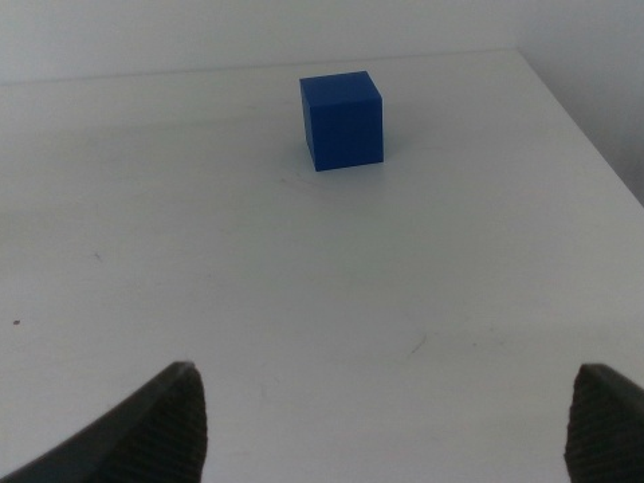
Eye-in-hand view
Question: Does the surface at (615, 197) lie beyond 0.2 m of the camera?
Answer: yes

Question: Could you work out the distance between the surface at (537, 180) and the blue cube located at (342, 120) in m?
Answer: about 0.142 m

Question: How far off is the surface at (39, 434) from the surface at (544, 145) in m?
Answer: about 0.377 m

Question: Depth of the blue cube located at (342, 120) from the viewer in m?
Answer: about 0.425 m

